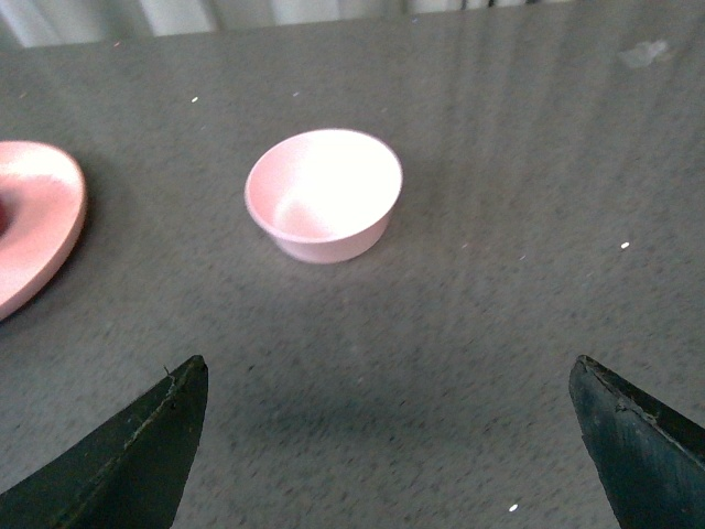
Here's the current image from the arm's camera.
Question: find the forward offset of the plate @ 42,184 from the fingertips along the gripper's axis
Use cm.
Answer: Roughly 32.1 centimeters.

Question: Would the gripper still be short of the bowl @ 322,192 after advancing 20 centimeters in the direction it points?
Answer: Yes

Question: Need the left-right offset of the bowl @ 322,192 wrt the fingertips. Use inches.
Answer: It comes to 1.4 inches to the left.

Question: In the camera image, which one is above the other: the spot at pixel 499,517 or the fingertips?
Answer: In the camera image, the fingertips are above the spot at pixel 499,517.

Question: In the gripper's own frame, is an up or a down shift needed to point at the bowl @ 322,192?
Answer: In the gripper's own frame, pointing straight at the bowl @ 322,192 requires the gripper to move down.

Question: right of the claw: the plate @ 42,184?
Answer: No

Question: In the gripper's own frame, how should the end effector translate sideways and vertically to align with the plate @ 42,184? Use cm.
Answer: Move 30.4 centimeters to the left and 6.7 centimeters down.

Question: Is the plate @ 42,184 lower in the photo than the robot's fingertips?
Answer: No.

